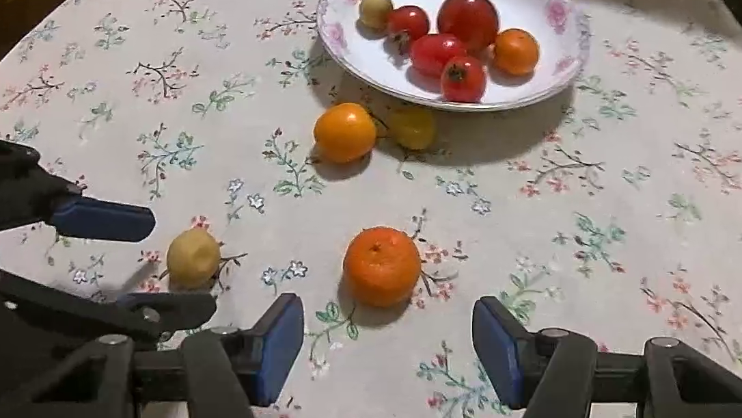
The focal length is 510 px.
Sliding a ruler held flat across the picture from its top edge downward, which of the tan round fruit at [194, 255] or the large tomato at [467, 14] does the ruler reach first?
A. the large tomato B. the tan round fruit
A

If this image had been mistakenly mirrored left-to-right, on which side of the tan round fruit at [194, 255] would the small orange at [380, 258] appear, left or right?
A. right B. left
B

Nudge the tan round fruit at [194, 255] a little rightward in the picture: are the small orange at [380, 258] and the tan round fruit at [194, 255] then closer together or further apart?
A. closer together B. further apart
A

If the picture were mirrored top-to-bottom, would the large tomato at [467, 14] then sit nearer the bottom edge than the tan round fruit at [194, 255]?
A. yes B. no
A

